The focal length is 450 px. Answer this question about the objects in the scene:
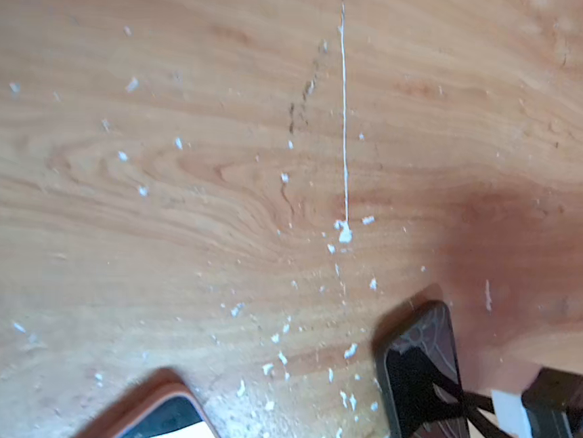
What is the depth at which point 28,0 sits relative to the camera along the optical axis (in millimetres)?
196

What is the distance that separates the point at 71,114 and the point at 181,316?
0.350ft

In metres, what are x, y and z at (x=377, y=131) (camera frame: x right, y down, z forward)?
(0.059, -0.056, 0.303)

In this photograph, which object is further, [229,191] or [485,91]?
[485,91]

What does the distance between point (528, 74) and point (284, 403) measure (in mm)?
329

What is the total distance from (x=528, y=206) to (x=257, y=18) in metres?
0.304

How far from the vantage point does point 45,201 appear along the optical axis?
0.209 meters

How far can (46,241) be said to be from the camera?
21.1 centimetres

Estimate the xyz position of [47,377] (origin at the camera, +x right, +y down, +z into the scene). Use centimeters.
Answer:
(-10.8, 6.6, 21.9)

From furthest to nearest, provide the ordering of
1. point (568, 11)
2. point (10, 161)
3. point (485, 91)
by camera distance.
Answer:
point (568, 11) > point (485, 91) > point (10, 161)

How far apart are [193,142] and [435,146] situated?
186mm

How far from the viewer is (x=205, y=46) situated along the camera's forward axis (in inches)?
9.31

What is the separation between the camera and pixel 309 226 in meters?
0.283

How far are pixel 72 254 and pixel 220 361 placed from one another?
0.095 meters

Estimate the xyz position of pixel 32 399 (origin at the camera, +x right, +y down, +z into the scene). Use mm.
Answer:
(-114, 74, 217)

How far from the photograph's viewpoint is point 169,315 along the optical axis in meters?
0.244

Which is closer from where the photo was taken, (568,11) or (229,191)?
(229,191)

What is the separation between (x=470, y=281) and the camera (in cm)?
37.5

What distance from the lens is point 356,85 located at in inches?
11.41

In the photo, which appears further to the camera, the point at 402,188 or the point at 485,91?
the point at 485,91

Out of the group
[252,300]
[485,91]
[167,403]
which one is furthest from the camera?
[485,91]

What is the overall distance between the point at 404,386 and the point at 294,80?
0.215 meters

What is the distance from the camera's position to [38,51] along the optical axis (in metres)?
0.201
